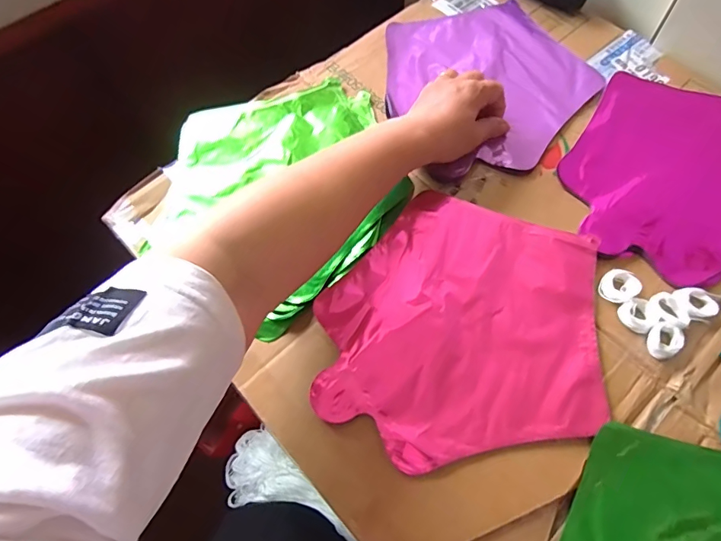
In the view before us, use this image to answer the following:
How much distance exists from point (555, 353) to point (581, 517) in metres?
0.12

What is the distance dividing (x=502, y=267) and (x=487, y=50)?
276 mm

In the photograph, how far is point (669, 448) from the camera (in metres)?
0.33

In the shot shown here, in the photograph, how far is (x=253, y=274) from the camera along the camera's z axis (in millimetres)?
288

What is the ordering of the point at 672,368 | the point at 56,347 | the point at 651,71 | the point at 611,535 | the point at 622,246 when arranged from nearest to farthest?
the point at 56,347 → the point at 611,535 → the point at 672,368 → the point at 622,246 → the point at 651,71

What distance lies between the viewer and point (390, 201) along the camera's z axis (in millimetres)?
430

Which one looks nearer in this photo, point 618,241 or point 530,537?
point 530,537

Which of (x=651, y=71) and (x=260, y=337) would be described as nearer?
(x=260, y=337)

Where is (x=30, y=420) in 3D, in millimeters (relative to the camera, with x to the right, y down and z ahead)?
(-125, 57, 179)

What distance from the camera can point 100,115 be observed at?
92.4cm

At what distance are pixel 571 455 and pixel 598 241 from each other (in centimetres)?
18.3

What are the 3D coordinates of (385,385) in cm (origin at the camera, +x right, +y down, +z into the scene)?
(2.1, 9.1, 35.6)

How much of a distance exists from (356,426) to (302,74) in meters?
0.39

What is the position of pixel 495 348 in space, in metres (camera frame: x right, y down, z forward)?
(0.112, 0.064, 0.365)

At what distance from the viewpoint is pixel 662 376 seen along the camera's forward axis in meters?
0.35

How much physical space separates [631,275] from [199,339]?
34.6cm

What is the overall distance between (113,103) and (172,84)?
0.12 metres

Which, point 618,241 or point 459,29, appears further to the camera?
point 459,29

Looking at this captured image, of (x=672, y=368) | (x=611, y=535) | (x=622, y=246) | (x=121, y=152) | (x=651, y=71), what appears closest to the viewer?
(x=611, y=535)

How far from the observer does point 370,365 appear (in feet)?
1.20

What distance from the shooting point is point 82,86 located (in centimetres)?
84.9

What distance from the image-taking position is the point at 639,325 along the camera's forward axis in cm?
36.0

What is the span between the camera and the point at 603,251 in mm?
387
